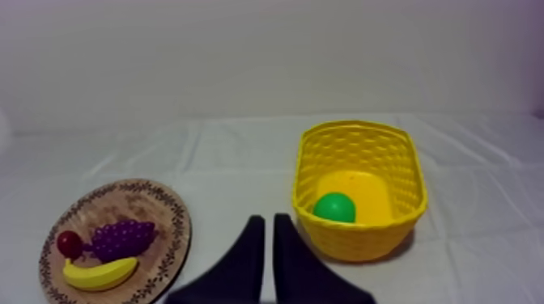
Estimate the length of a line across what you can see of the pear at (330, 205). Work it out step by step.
Physical span ≈ 5.8 cm
Edges: (316, 203), (355, 209)
Span in pixels = √((355 - 316)² + (209 - 203)²) = 39 px
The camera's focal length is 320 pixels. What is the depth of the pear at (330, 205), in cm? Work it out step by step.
Depth = focal length · physical span / span in pixels = 320 · 5.8 / 39 = 47.6 cm
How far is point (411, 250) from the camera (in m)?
0.427
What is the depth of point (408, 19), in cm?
58.7
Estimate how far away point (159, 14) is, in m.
0.595
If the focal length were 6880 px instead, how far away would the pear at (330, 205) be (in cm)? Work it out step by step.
Depth = focal length · physical span / span in pixels = 6880 · 5.8 / 39 = 1023.2 cm
